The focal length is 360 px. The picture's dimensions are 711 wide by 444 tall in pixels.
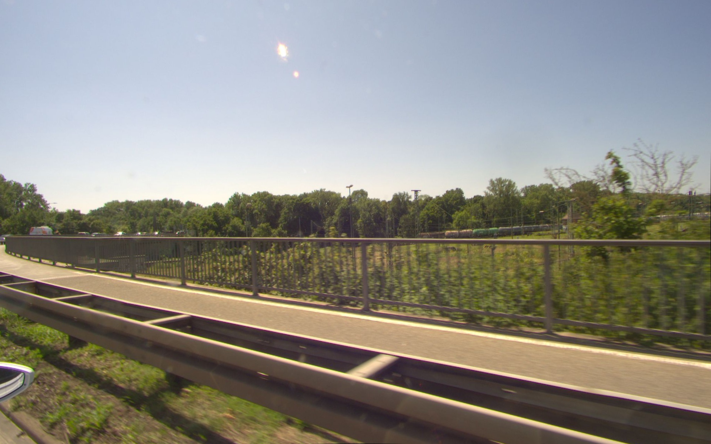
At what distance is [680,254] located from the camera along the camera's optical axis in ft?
13.0

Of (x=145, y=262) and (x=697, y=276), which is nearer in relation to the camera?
(x=697, y=276)

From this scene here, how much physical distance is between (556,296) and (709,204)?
5.57m

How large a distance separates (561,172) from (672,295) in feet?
18.5

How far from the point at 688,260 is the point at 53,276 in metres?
13.2

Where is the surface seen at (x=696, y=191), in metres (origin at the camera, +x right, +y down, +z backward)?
(6.59, -0.69, -7.05)

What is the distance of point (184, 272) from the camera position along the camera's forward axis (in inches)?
310

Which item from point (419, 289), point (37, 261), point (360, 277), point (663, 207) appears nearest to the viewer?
point (419, 289)

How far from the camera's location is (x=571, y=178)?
340 inches

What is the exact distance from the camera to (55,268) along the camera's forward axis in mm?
12100

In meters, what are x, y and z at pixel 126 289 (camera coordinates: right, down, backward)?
(-4.83, 1.24, -7.64)

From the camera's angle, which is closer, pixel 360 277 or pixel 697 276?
pixel 697 276

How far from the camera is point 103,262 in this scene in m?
10.4

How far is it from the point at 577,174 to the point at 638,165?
190cm

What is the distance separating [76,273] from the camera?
10.6 meters

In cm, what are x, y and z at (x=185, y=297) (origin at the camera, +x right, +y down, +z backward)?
(-311, 120, -663)

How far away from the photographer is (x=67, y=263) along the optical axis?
1359cm

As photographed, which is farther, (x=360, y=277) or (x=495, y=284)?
(x=360, y=277)

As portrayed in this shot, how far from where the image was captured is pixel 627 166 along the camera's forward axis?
832 cm

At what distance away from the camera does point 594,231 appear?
30.0 ft

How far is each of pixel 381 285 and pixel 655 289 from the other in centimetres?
368

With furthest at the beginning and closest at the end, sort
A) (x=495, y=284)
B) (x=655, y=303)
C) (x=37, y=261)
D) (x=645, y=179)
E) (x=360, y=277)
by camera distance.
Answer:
(x=37, y=261)
(x=645, y=179)
(x=360, y=277)
(x=495, y=284)
(x=655, y=303)

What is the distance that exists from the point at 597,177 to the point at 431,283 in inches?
276
